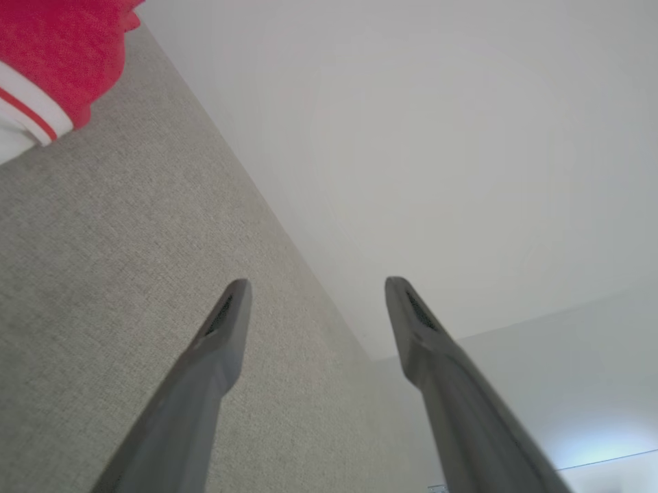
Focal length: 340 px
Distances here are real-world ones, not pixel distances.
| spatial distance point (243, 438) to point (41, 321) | 14.7 cm. |
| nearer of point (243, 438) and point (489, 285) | Point (243, 438). |
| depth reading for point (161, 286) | 21.0 cm. |
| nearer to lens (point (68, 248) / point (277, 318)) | Point (68, 248). |
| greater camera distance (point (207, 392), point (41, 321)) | Point (41, 321). |
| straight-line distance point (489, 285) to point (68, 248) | 76.4 cm. |
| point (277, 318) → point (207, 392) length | 25.8 cm. |
